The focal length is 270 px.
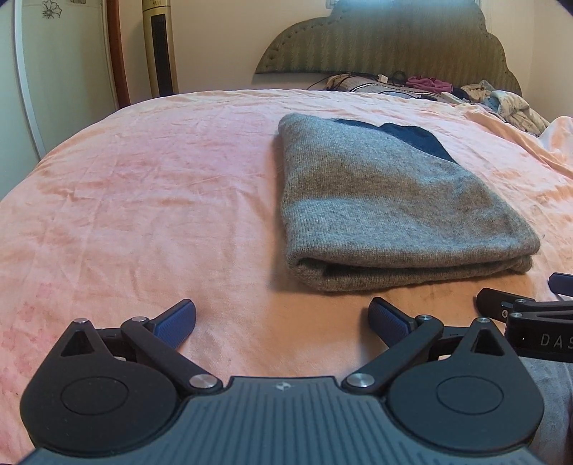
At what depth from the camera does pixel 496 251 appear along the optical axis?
0.143 meters

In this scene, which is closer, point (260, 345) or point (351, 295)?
point (260, 345)

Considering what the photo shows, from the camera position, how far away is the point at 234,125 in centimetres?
39.5

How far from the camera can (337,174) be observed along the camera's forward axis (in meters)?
0.202

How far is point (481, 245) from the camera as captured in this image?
0.147 meters

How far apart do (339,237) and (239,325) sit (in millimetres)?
72

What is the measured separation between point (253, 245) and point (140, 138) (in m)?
0.325

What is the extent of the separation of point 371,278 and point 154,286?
0.133m

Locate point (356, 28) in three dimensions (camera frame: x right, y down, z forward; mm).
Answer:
(385, -1094, 1045)

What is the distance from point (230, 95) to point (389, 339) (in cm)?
64.9

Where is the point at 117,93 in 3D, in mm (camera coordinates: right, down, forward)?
(-907, -792, 1105)

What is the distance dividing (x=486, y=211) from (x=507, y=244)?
3.8cm

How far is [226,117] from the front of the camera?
0.432m

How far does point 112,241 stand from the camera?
18.3cm

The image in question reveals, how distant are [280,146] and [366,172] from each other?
0.155 metres

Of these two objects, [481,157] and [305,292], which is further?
[481,157]

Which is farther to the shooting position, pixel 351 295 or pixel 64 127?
pixel 64 127

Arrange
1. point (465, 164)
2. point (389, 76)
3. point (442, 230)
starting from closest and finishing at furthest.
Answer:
1. point (442, 230)
2. point (465, 164)
3. point (389, 76)

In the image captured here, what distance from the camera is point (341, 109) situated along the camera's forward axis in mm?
462

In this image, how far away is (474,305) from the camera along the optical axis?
14.0 centimetres

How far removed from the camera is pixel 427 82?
46.34 inches

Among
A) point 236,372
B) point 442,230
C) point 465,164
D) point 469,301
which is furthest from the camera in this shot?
point 465,164

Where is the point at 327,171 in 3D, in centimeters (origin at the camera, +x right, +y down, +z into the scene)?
(3.5, -5.2, 20.2)
